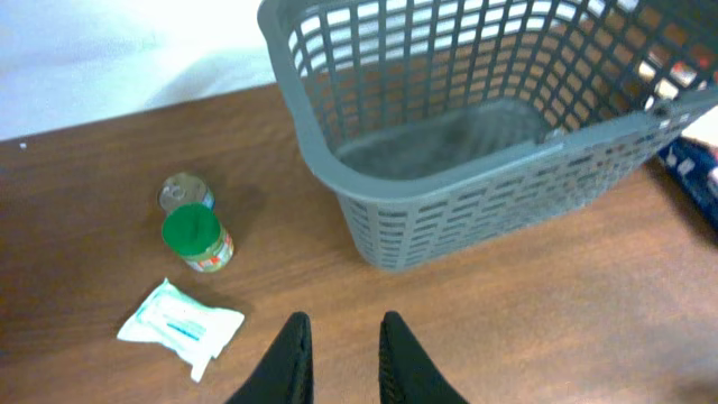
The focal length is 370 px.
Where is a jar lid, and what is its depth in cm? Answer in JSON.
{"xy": [191, 228], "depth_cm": 45.2}
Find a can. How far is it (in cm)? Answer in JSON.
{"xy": [185, 190], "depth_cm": 54.3}
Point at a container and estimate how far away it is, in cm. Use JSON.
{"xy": [438, 89], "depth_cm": 56.0}
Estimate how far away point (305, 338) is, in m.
0.085
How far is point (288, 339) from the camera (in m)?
0.076
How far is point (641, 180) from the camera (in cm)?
56.5
